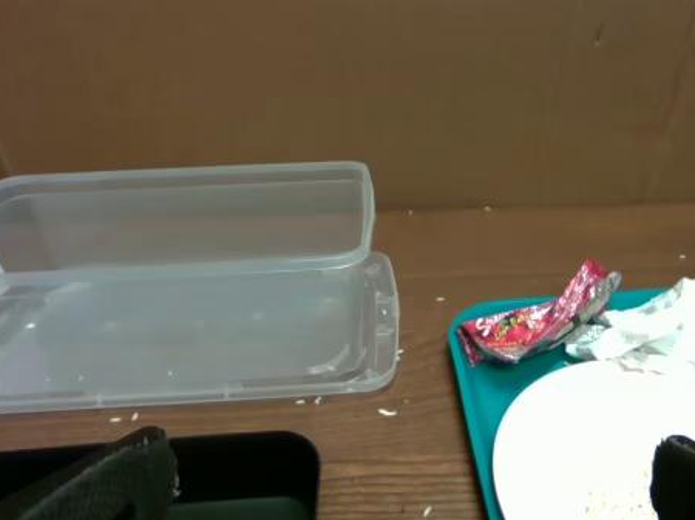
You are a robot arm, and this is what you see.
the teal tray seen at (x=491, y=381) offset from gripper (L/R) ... right: 0.05 meters
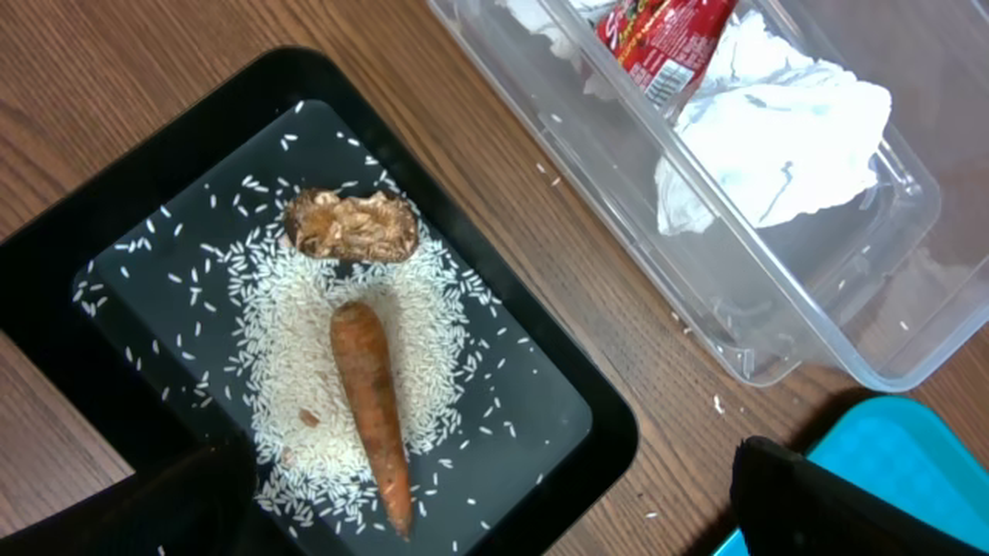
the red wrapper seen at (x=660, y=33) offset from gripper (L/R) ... right: 0.09 meters
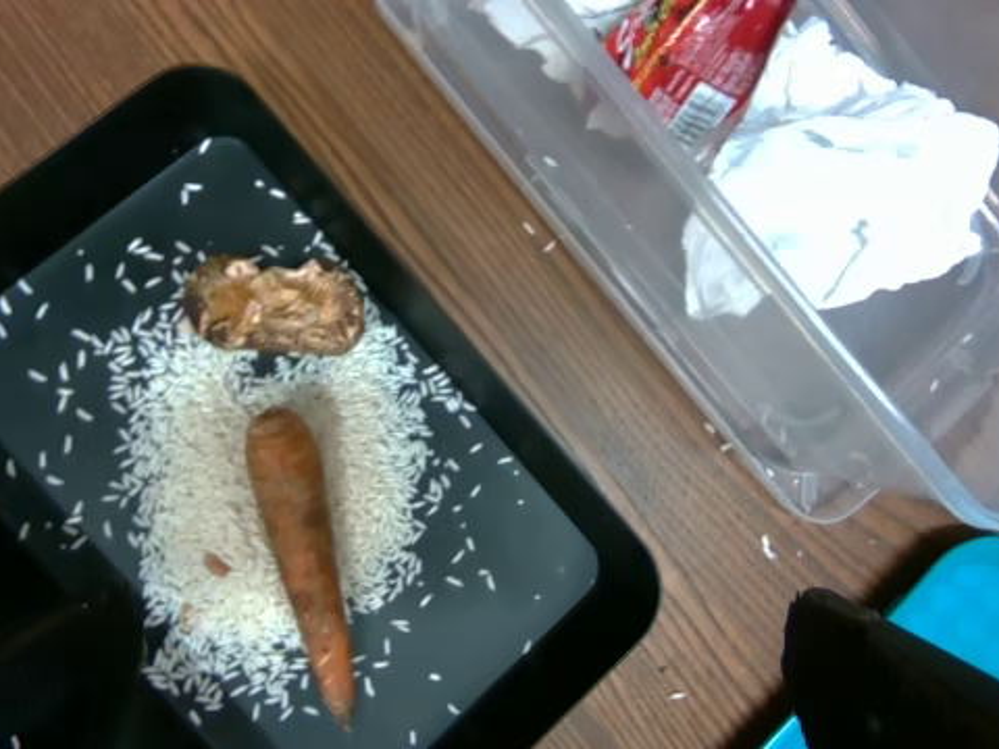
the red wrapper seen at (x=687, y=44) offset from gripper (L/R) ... right: 0.09 meters
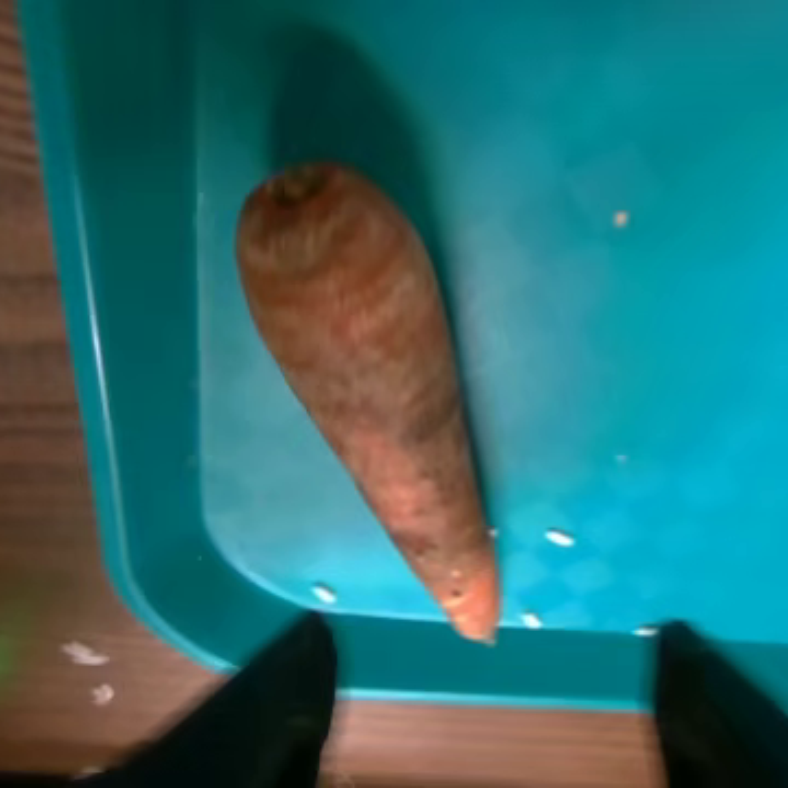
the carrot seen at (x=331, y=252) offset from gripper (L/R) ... left: 0.02 meters
